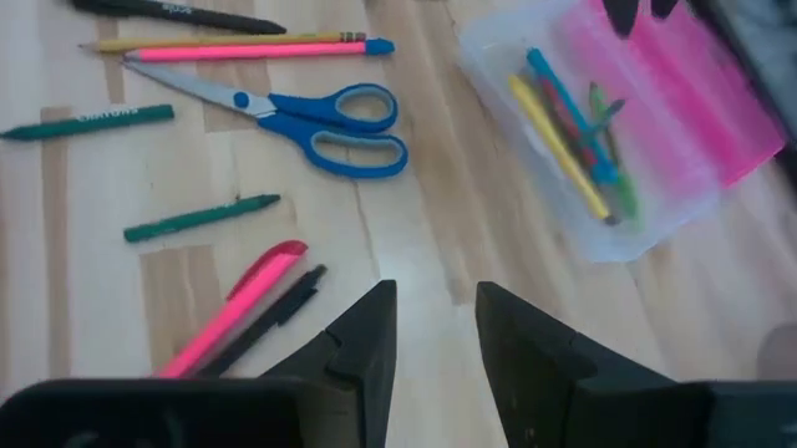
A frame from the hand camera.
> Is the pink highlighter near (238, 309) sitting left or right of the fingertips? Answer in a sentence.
The side of the gripper that the pink highlighter near (238, 309) is on is the left.
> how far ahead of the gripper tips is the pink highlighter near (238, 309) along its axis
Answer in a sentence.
To be level with the pink highlighter near (238, 309), the gripper must still advance 4.0 in.
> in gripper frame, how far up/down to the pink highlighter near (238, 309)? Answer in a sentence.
The up/down offset of the pink highlighter near (238, 309) from the tool axis, in the tool frame, is 2.7 in down.
